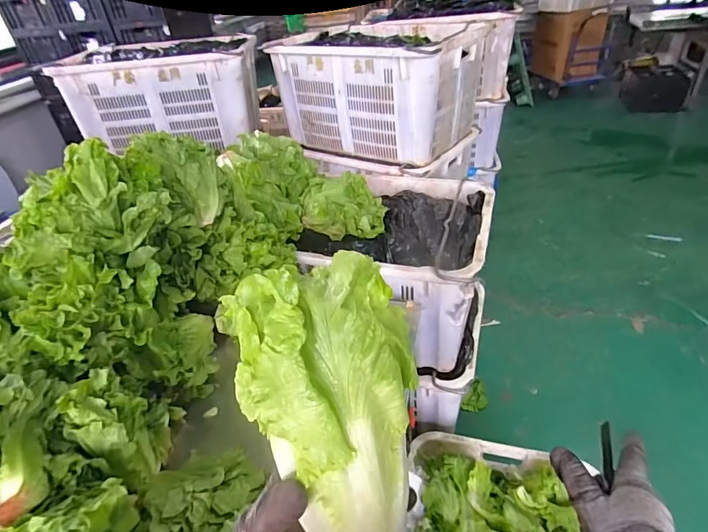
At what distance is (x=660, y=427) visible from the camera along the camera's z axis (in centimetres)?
160.4

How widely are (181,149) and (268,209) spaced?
0.725 ft

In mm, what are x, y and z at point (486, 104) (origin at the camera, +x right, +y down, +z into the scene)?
(632, -773, 2017)

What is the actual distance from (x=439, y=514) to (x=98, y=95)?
173.2cm

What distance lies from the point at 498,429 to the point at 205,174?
1.464 m

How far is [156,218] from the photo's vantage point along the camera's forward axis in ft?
2.377

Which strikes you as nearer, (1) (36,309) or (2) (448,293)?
(1) (36,309)

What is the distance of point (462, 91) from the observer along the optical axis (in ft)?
4.557

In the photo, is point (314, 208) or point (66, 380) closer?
point (66, 380)

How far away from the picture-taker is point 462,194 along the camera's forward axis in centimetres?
121.3

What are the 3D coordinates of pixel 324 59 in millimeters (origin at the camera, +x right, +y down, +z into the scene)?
(-98, -678, 1382)

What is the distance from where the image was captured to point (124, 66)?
1.491 m

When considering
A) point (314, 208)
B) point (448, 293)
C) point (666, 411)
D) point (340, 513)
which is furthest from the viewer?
point (666, 411)

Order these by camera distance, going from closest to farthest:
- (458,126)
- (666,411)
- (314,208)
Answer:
(314,208) < (458,126) < (666,411)

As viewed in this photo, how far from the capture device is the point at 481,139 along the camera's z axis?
7.166ft

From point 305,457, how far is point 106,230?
1.938ft

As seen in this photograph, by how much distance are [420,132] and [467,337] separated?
2.097ft

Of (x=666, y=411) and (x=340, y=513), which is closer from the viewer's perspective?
(x=340, y=513)

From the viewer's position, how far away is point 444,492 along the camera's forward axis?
2.867ft

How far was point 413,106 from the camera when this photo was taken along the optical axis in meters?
1.275

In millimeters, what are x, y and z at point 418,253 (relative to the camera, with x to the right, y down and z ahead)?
(153, -30, 1011)

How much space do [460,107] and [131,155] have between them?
103.1cm

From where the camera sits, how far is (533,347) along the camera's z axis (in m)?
2.077
